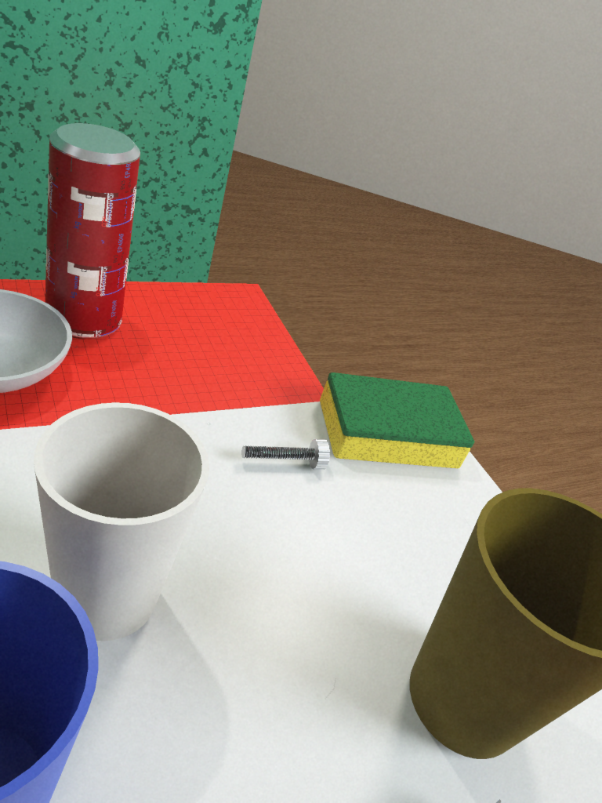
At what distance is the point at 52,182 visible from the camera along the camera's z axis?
40.5 centimetres

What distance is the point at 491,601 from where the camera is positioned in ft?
0.818

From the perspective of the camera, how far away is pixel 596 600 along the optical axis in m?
0.295

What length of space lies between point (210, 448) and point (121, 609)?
0.479 feet

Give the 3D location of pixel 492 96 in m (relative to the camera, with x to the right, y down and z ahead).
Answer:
(0.746, -1.188, 2.602)

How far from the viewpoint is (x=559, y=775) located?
311 millimetres

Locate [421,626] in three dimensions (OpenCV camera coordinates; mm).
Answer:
(64, 119, 355)

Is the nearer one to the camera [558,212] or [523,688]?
[523,688]

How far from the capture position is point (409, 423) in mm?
445

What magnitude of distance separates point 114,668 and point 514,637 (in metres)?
0.171

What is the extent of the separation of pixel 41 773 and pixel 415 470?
1.035 feet

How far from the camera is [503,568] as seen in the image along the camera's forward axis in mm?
316

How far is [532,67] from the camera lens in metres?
2.527

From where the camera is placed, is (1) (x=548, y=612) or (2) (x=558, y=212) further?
(2) (x=558, y=212)

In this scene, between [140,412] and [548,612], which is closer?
[140,412]

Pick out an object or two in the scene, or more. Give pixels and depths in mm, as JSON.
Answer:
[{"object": "cup", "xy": [498, 644], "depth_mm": 253}]

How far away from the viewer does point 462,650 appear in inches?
10.71

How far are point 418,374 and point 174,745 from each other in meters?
1.643
